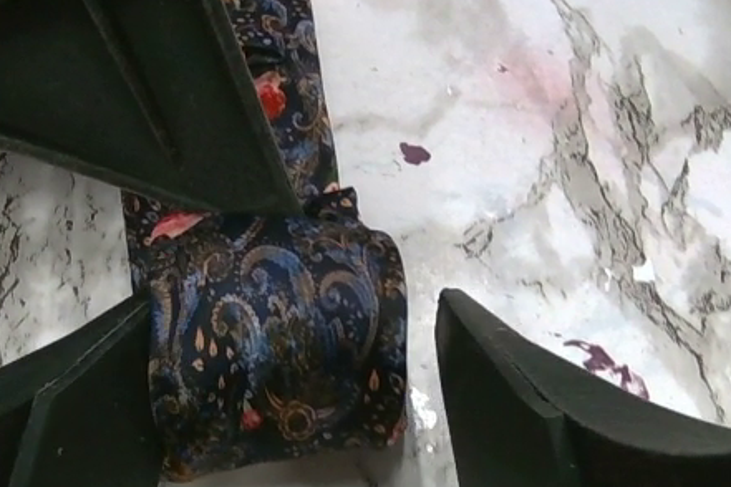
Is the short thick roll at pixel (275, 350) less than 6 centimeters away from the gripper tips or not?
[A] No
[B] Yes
B
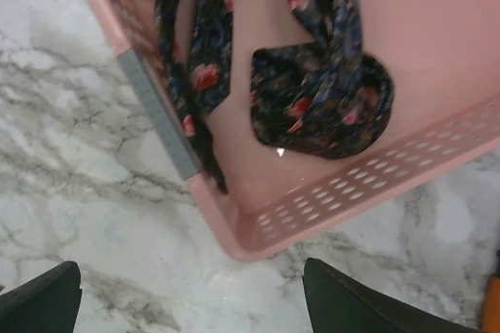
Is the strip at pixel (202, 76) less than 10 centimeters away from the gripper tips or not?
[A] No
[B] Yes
A
